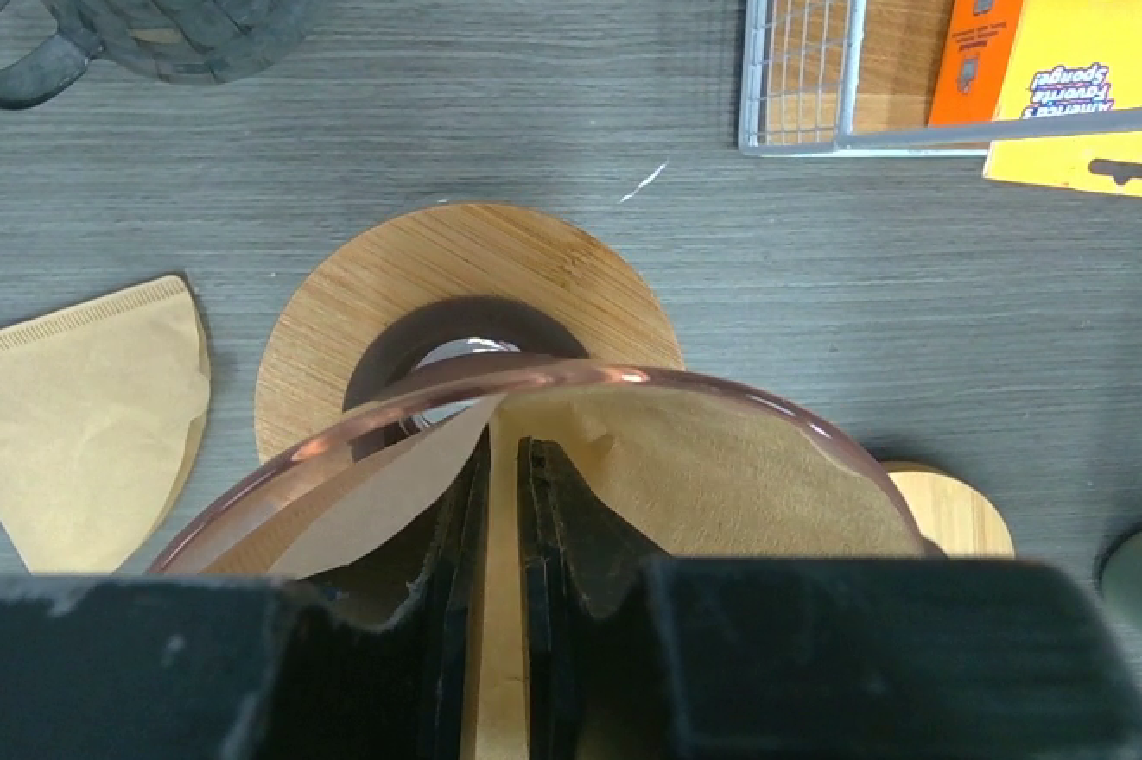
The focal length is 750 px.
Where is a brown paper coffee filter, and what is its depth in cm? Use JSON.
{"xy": [71, 394], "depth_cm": 29.9}
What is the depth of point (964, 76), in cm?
27.0
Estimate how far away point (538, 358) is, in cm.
16.5
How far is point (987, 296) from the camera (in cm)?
32.9
